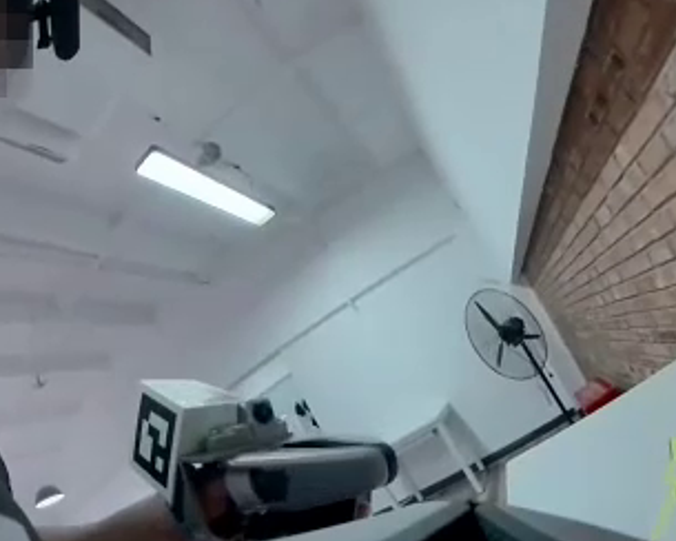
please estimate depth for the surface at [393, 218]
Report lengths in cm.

346.9 centimeters

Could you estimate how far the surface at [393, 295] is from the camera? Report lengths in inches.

131.1 inches

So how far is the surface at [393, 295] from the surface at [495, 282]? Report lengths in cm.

101.6 centimeters

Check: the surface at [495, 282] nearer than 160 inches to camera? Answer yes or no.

Yes

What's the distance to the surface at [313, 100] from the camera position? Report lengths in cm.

258.5 centimeters

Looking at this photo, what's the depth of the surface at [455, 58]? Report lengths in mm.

921 millimeters

